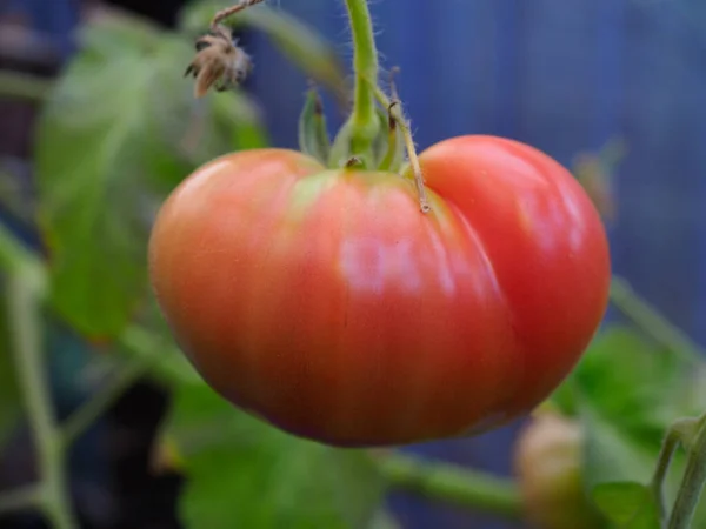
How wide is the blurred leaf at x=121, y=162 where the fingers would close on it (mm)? About 75 mm
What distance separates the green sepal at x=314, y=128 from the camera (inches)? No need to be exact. About 12 in
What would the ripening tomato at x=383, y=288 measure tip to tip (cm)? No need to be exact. About 10 cm
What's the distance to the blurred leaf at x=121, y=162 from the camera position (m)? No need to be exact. About 0.45 m
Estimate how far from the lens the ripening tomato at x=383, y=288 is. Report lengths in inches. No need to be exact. About 11 in
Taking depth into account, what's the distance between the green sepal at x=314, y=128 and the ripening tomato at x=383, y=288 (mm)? About 58 mm
